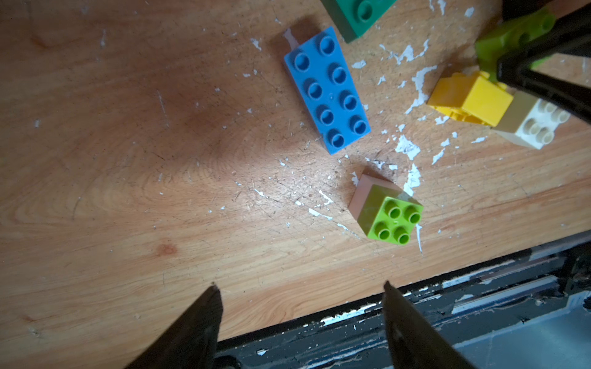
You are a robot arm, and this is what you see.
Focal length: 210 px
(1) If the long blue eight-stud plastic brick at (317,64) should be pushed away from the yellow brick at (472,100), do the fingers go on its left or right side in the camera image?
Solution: Right
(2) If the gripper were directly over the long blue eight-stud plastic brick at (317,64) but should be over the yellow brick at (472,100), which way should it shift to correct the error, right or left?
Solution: Right
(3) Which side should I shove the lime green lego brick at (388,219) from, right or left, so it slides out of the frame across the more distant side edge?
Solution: Right
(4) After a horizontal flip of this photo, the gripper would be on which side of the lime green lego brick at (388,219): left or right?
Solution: Right
